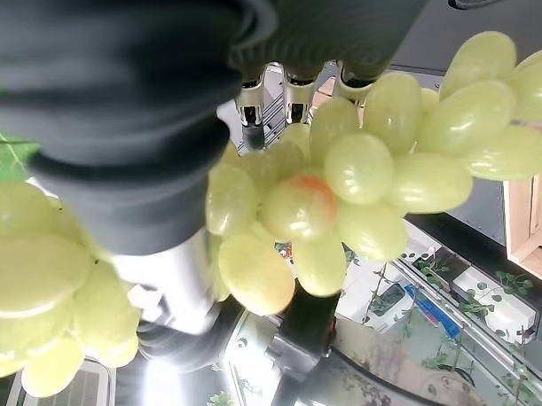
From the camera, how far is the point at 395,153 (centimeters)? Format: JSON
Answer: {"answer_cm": 11.7}
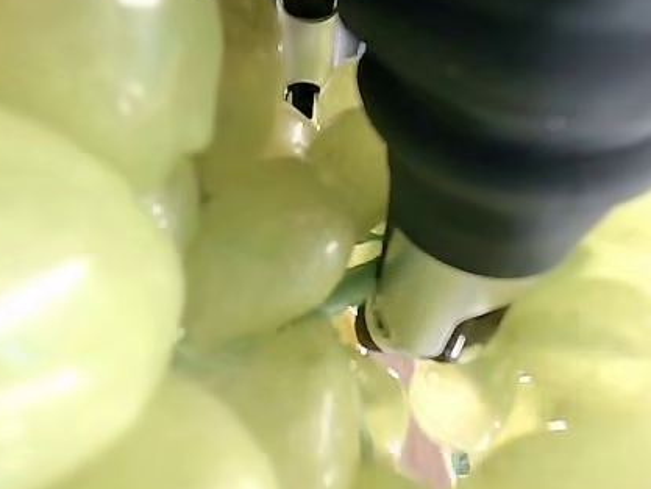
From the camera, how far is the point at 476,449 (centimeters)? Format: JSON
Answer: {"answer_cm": 9.7}
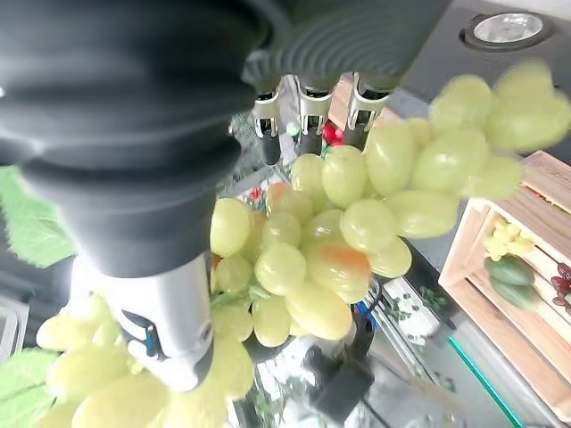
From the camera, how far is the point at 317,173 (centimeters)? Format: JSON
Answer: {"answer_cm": 12.9}
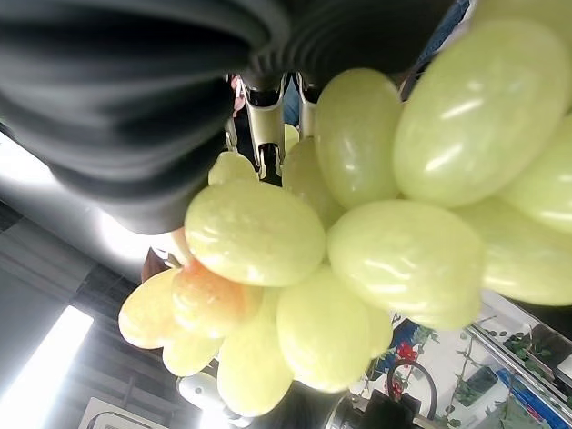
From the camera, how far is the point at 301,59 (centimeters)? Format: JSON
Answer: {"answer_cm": 7.2}
